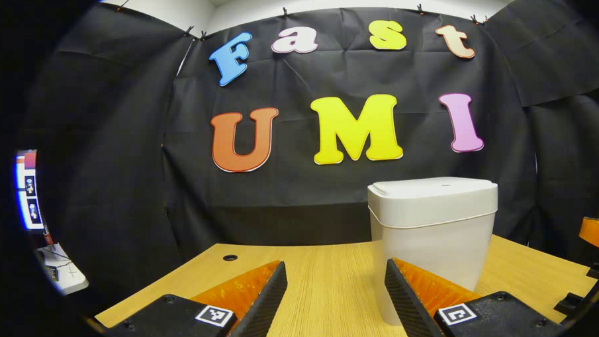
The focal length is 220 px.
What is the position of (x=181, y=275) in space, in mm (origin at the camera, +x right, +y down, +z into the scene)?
(-355, 326, 459)

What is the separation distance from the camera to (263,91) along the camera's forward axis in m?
0.814

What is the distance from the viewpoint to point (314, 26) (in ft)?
2.715

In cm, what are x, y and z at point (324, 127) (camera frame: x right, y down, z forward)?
(9.0, -17.3, 76.8)

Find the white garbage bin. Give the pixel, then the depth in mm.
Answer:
(431,231), 200 mm

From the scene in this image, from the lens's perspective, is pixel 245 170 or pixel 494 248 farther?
pixel 245 170

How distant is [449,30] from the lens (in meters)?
0.661

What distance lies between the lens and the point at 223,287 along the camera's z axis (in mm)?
102

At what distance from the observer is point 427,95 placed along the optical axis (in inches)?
27.80

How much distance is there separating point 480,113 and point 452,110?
0.150 meters

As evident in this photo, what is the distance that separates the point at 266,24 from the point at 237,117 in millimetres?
612

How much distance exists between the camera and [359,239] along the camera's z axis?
70.1cm

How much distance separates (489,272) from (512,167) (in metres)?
0.612

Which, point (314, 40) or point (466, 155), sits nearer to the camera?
point (466, 155)

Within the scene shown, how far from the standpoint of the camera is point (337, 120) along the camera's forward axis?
0.765 metres

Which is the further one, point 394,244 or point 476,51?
point 476,51

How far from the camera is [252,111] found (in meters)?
0.809

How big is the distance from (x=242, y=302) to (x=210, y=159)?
78.9 centimetres

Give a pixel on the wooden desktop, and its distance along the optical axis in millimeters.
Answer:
(328, 324), 276 millimeters
